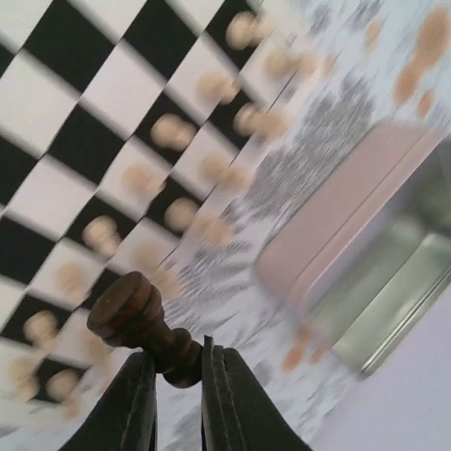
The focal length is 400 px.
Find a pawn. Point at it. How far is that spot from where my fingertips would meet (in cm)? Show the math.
Where the fingertips would meet: at (184, 372), depth ≈ 9.5 cm
Pawn: at (101, 239), depth ≈ 25.4 cm
Forward = object depth − fingertip depth = 25.4 − 9.5 = 15.9 cm
Right of the fingertips ≈ -4.9 cm
Down from the fingertips ≈ -2.8 cm
Distance = √(forward² + right² + down²) = √(15.9² + (-4.9)² + (-2.8)²) = 16.9 cm
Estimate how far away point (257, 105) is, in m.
0.275
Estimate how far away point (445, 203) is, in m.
0.372
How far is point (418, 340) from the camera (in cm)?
48.0
